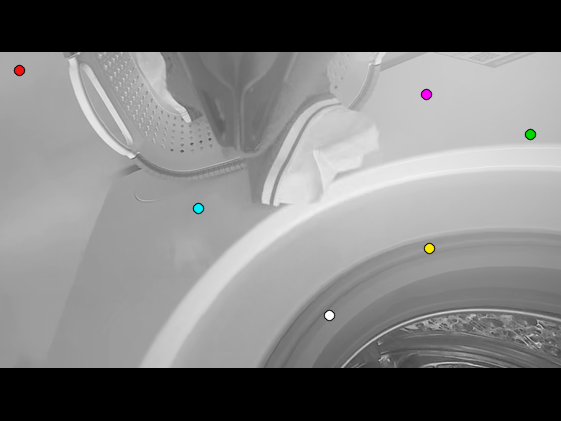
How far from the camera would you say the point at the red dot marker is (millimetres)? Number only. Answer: 390
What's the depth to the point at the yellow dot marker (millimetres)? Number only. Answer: 242
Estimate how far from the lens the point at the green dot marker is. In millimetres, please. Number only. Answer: 270
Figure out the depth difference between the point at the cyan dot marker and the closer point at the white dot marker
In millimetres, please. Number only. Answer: 106
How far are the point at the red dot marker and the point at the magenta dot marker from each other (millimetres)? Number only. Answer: 566
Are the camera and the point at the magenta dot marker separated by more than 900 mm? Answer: No
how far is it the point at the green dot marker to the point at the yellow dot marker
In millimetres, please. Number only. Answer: 139
